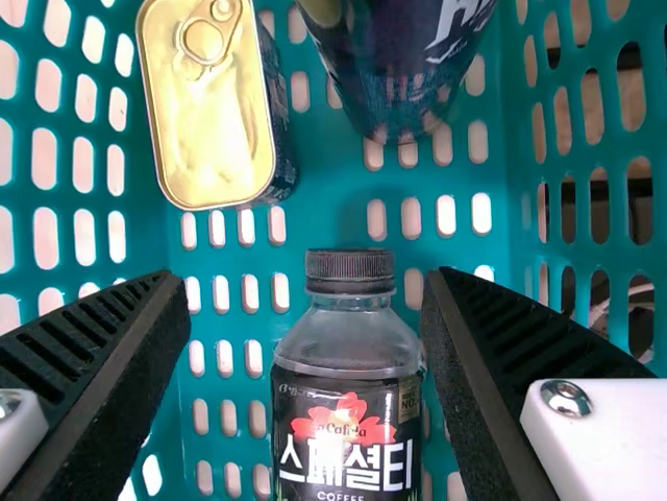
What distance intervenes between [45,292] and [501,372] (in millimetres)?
178

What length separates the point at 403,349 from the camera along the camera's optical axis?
164 mm

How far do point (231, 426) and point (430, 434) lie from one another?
4.48 inches

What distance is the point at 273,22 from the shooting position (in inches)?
8.71

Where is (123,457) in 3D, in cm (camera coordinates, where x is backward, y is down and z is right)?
(-8.1, 4.3, -4.2)

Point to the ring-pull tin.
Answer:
[208,115]

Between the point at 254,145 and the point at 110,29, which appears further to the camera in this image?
the point at 110,29

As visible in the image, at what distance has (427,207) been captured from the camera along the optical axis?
21.3 cm

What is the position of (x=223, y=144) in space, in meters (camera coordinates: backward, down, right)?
(-0.178, -0.044, -0.048)

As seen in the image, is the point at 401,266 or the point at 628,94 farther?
the point at 401,266

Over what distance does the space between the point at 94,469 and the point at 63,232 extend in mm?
140

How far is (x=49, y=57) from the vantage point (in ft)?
0.57

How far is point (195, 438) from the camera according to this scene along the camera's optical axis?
24.1cm

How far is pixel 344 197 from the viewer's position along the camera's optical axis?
22.0 cm

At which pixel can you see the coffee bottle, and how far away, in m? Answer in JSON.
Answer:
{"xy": [346, 365], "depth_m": 0.153}

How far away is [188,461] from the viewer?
0.795ft

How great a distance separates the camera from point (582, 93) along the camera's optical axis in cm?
14.1

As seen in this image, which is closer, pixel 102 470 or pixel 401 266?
pixel 102 470

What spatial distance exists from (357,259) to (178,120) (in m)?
0.10
